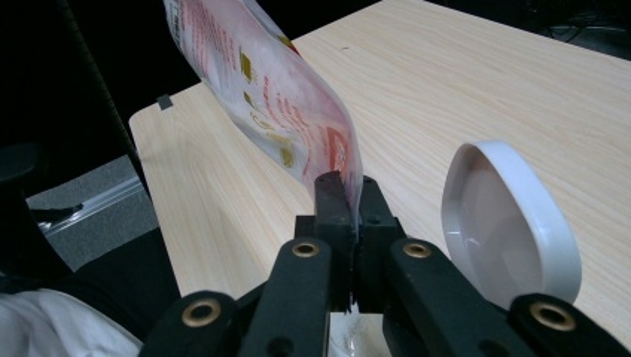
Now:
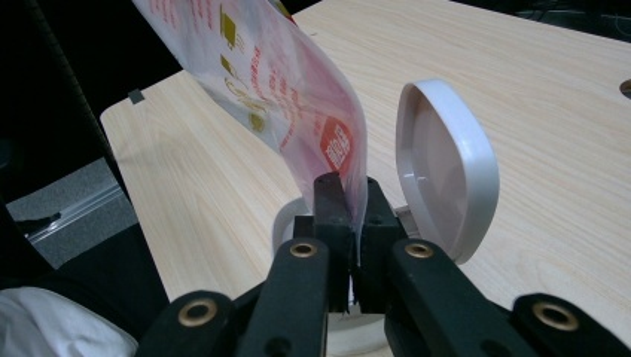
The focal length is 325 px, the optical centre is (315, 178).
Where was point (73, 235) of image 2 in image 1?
[93, 227]
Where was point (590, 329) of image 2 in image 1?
on the gripper
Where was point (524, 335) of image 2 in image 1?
on the gripper
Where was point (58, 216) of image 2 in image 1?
[81, 207]
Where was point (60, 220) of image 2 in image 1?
[82, 211]
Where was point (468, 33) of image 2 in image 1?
[507, 56]
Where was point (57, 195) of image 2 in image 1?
[81, 186]
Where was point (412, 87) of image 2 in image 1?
[472, 147]
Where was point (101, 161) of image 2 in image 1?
[125, 157]
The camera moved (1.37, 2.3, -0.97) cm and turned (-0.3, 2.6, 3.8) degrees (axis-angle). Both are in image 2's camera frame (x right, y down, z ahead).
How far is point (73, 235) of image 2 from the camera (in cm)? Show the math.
Match in image 1: (93, 227)
Lens distortion: small
Without the rotation = (93, 227) rotated by (0.3, -2.6, -3.8) degrees = (75, 242)
Shift in y = 242 - 235 = 7 px, too small to triangulate
Estimated depth ≈ 119.9 cm
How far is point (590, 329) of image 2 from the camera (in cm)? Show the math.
Match in image 1: it moves with the camera, so can't triangulate
Estimated depth ≈ 5.2 cm
